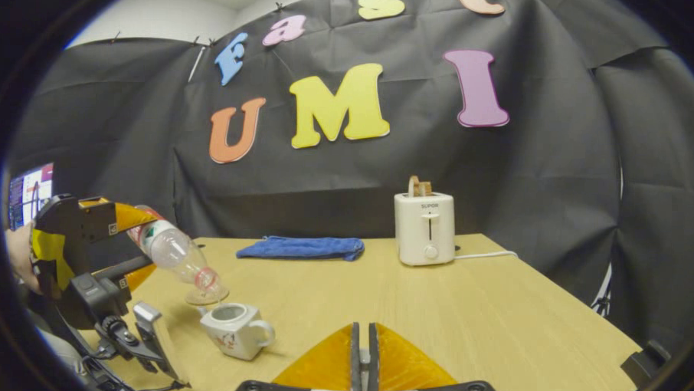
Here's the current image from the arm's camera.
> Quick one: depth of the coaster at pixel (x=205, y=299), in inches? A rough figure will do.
14
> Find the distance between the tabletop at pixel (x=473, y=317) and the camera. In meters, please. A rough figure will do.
0.25
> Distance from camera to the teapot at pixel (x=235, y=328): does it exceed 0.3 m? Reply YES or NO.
NO
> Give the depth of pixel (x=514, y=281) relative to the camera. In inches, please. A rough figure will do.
13
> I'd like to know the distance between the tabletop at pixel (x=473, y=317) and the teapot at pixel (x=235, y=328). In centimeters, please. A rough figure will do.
29
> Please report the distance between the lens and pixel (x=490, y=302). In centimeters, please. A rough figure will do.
28
